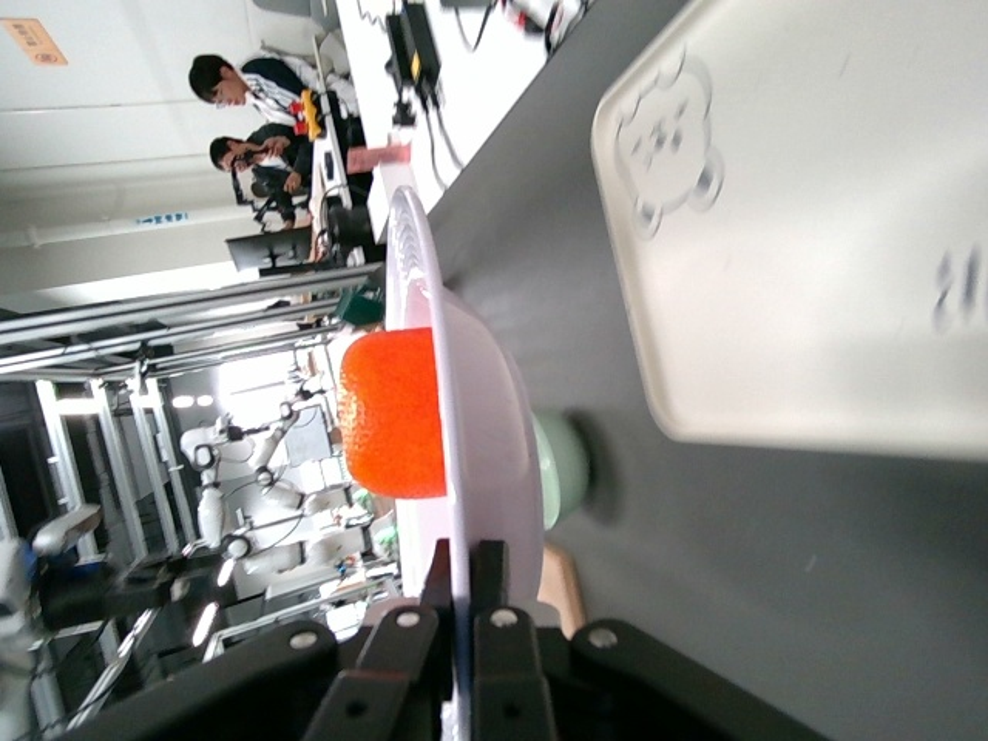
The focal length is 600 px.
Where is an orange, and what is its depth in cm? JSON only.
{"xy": [392, 412], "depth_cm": 19.2}
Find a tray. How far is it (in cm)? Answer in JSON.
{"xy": [805, 232], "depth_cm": 32.3}
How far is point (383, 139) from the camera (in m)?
1.289
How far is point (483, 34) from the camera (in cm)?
68.2
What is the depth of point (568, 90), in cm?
52.4
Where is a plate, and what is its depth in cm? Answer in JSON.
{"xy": [479, 431], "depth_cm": 14.8}
